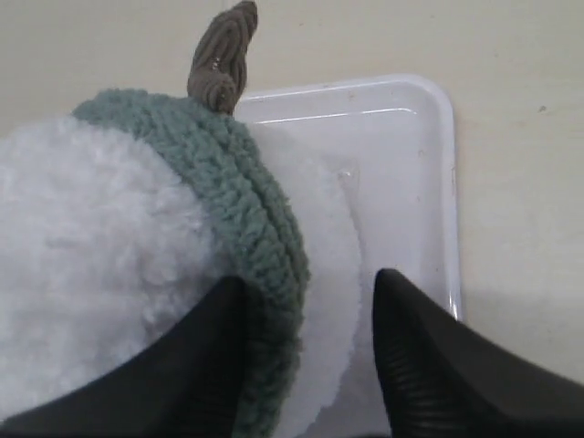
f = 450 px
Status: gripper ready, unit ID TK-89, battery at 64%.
<question>Which sits in front relative to the camera, the tray at (429, 174) or the scarf at (260, 229)?</question>
<answer>The scarf.</answer>
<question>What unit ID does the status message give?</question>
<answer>The unit ID is TK-89.</answer>
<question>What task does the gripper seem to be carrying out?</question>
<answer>It seems to be picking up or placing a soft, fuzzy item at a tray.</answer>
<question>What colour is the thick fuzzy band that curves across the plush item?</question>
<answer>The fuzzy band is a greyish green.</answer>
<question>Work out how much farther pixel (150, 26) lies from the camera than pixel (142, 398) does.</question>
<answer>296 mm.</answer>
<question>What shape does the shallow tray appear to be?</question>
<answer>The tray appears to be a rectangle with rounded corners.</answer>
<question>What's the range from the camera to pixel (383, 93)?</question>
<answer>276 mm.</answer>
